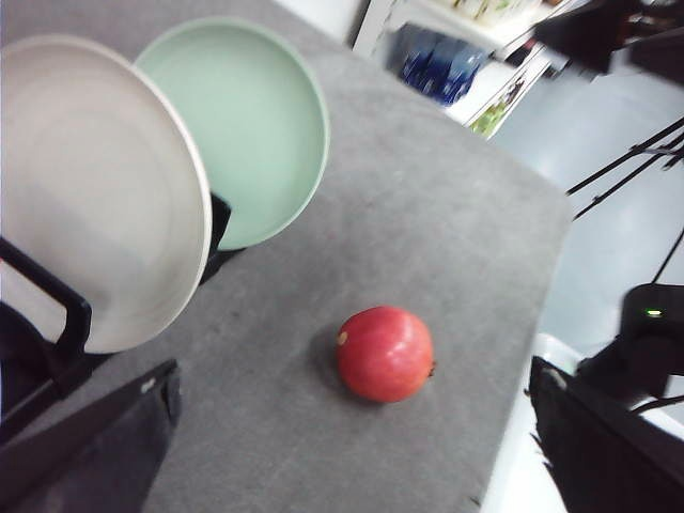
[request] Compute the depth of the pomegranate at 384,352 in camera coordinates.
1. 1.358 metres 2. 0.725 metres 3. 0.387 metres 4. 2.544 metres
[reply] 3
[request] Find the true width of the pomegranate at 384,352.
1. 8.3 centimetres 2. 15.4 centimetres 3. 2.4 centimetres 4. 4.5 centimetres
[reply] 1
